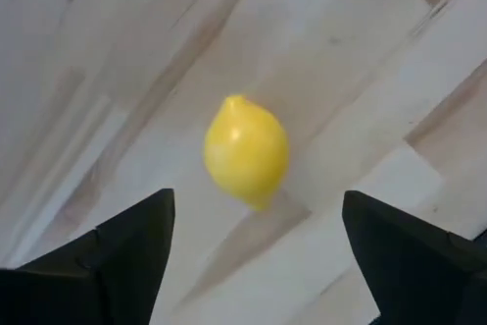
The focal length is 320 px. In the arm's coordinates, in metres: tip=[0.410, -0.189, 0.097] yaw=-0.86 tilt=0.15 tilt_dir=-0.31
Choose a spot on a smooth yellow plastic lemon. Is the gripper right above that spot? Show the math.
Smooth yellow plastic lemon: at (246, 152)
Spot straight below the gripper: (239, 169)
Gap right in the picture ≈ 0.004 m
Gap up in the picture ≈ 0.007 m
Picture right, in the arm's axes = (cos(yaw), sin(yaw)) = (cos(-0.86), sin(-0.86)) = (0.652, -0.758)
Picture up, in the arm's axes = (-sin(yaw), cos(yaw)) = (0.758, 0.652)
Move = gap right × picture right + gap up × picture up = 0.004 × (0.652, -0.758) + 0.007 × (0.758, 0.652) = (0.008, 0.002) m
New position = tip + move = (0.410, -0.189) + (0.008, 0.002) = (0.418, -0.187) m
Distance to move = √(0.008² + 0.002²) = 0.008 m
Lined up (within 0.02 m)? 0.008 < 0.02, so yes
